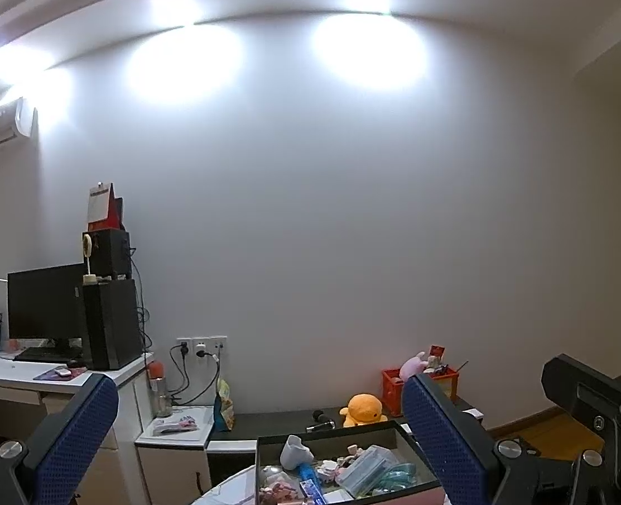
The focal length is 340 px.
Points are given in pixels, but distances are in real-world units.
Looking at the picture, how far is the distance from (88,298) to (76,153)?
0.912 m

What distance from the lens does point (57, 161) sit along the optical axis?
1.486 meters

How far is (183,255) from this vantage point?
150.9 cm

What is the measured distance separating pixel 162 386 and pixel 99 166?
1161mm

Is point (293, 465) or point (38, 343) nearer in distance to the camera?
point (293, 465)

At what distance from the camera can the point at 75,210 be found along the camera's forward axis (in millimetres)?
1478

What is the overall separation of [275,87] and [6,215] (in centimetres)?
172.3

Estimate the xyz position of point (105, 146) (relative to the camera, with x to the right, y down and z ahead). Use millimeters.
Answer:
(-1054, -583, 1516)

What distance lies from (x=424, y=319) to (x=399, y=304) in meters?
0.156

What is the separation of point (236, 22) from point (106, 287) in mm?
1602

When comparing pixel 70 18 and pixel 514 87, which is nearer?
pixel 70 18

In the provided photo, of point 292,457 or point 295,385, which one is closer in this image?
point 292,457

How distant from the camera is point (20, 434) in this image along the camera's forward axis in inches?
53.28

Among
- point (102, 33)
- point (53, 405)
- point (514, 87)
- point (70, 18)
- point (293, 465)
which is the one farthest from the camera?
point (514, 87)

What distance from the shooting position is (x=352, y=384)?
154.3 cm

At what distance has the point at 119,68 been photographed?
1.557 meters

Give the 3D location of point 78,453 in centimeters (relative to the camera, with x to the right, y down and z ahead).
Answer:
(-6.3, 5.6, 6.8)

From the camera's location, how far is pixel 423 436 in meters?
0.092

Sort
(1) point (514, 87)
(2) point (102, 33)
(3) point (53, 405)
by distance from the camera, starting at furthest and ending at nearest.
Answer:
(1) point (514, 87), (2) point (102, 33), (3) point (53, 405)

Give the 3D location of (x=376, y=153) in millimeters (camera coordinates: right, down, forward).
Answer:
(337, -484, 1634)

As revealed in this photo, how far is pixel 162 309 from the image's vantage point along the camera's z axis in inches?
58.34

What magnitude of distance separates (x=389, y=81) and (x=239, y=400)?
70.90 inches

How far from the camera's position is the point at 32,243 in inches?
56.74
